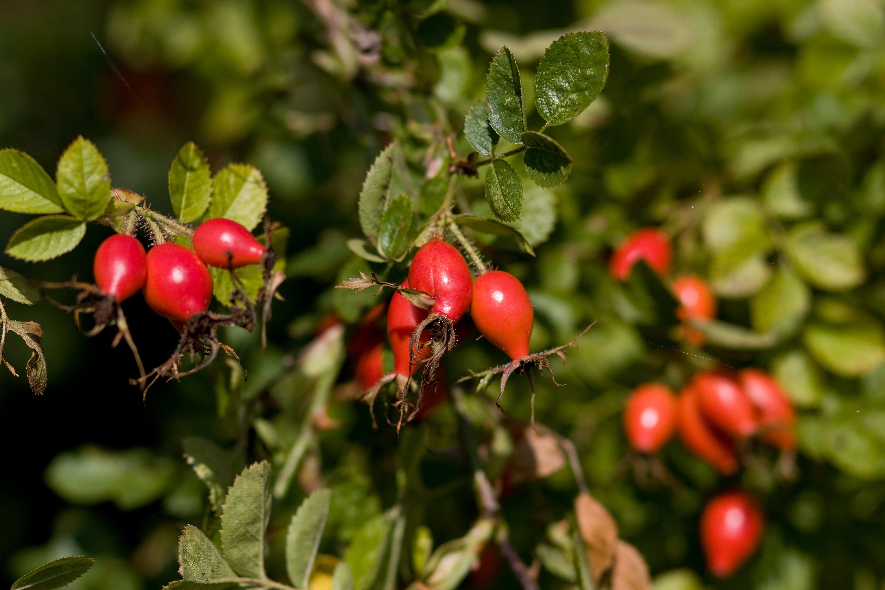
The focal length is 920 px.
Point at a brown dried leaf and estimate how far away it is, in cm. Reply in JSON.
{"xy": [596, 532], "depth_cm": 23.6}
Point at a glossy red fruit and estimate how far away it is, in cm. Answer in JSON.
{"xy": [403, 332], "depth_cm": 18.9}
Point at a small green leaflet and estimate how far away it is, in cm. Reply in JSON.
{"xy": [247, 520], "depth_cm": 20.3}
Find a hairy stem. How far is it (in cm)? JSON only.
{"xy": [468, 248], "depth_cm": 18.8}
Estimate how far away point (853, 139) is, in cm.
28.0
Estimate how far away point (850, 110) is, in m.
0.288
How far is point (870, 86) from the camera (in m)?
0.312
